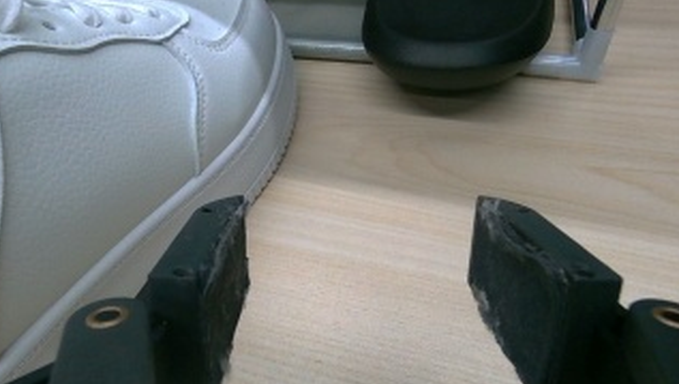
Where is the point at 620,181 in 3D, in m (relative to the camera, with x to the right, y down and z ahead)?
(0.113, -0.004, 0.193)

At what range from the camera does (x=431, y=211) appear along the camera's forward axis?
0.611 ft

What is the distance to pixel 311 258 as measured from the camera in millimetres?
173

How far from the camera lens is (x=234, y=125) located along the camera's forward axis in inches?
6.99

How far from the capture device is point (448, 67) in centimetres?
20.3

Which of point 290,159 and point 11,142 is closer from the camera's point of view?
point 11,142

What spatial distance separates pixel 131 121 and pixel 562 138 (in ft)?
0.589

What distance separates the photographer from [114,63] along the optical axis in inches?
5.45

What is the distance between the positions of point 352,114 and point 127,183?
0.422 ft

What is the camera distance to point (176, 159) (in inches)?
6.00

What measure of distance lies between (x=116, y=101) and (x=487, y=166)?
0.483 feet

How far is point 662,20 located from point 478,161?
17.7cm

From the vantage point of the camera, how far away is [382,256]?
172 mm

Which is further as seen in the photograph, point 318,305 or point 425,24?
point 425,24

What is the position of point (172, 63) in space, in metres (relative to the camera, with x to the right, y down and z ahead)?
(-0.058, -0.045, 0.160)

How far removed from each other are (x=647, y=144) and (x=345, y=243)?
14.0 cm

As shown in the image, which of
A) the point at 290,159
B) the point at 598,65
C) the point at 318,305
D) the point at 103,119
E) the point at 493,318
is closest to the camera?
the point at 493,318

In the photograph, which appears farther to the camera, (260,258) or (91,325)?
(260,258)

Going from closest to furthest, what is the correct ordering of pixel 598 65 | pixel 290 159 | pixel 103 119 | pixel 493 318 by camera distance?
1. pixel 493 318
2. pixel 103 119
3. pixel 290 159
4. pixel 598 65

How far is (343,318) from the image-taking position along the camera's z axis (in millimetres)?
154

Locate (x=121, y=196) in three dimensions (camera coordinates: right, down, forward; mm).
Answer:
(-64, 1, 133)

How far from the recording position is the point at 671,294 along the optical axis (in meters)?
0.154

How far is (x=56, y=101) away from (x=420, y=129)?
0.155m
